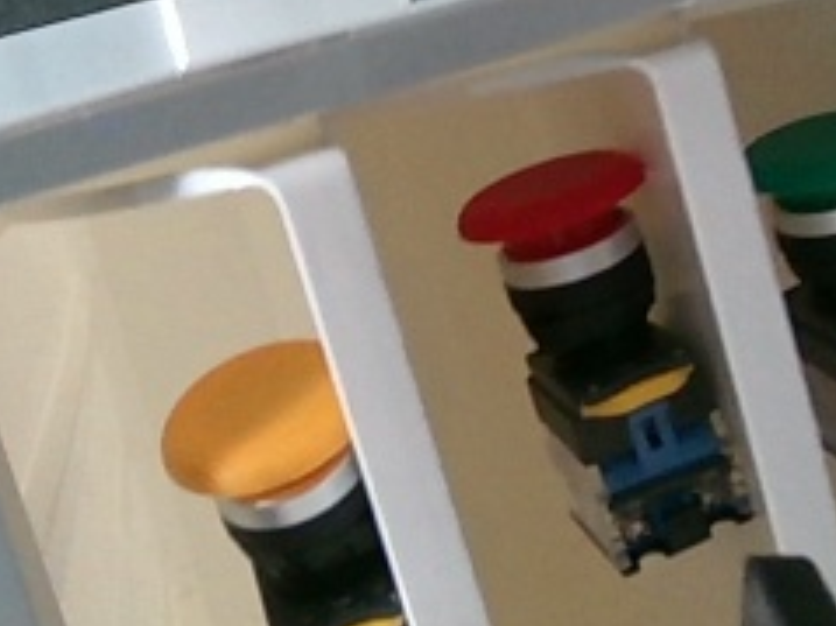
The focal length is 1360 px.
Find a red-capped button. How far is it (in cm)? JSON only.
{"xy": [561, 201], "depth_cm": 26.3}
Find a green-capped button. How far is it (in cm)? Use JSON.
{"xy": [830, 152], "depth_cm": 29.8}
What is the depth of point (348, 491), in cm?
23.5
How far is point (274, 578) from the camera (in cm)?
24.1
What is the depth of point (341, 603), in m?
0.241
